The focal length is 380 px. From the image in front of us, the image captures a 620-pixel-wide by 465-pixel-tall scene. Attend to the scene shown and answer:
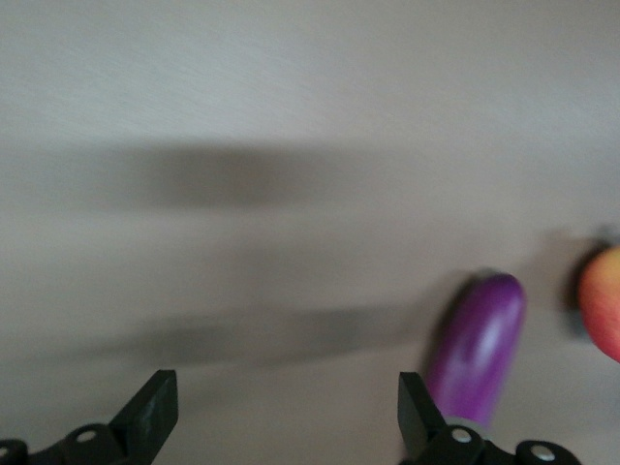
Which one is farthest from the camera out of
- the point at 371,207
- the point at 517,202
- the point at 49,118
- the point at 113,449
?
the point at 517,202

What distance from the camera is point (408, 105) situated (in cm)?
19.2

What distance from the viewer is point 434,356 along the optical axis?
0.778 feet

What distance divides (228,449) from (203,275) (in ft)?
0.361

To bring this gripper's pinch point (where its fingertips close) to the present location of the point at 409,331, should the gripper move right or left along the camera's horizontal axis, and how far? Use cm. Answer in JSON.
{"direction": "right", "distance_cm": 6.9}

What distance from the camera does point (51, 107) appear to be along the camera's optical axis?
15.6 cm

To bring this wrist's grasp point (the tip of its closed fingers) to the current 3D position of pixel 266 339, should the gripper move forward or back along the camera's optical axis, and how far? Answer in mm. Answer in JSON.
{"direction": "forward", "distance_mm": 43}

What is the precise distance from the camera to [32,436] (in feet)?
0.623

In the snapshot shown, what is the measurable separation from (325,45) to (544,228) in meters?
0.172

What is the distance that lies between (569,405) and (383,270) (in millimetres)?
197

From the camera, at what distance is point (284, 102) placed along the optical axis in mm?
177

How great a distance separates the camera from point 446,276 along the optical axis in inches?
8.83

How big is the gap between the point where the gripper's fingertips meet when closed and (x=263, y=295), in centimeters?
5.0

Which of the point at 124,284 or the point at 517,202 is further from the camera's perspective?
the point at 517,202

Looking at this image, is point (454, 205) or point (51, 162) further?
point (454, 205)

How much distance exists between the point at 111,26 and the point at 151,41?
0.051 ft

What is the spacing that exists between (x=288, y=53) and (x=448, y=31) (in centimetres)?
8.3

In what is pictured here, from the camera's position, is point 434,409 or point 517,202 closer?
point 434,409

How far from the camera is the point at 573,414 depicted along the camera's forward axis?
0.282 meters

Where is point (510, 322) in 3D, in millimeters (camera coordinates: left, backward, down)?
(-107, -203, 46)

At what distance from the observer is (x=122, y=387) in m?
0.195

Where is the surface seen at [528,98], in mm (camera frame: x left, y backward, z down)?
(-120, -207, -77)

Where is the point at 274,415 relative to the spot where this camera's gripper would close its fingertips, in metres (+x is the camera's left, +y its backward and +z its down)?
(0.012, -0.056, 0.043)

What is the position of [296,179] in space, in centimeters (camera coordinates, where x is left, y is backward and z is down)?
(0.8, -18.8, -2.9)

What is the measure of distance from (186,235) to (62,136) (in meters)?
0.067

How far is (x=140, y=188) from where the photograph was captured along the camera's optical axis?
0.172 metres

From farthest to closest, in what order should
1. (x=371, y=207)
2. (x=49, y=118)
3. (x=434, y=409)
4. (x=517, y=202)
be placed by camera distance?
(x=517, y=202)
(x=371, y=207)
(x=49, y=118)
(x=434, y=409)
